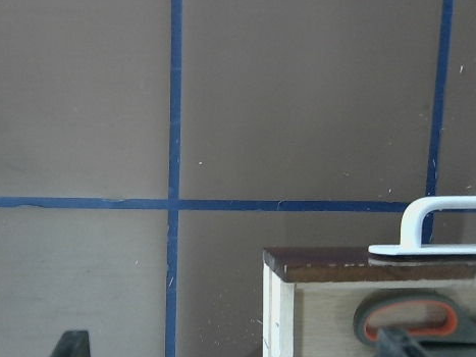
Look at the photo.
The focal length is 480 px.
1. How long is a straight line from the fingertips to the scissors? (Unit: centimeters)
23.9cm.
